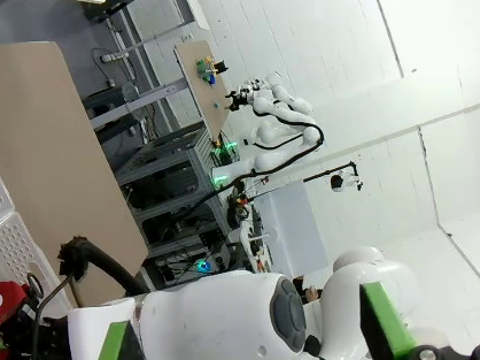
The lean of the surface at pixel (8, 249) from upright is 6°.
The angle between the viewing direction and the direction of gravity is 80°.
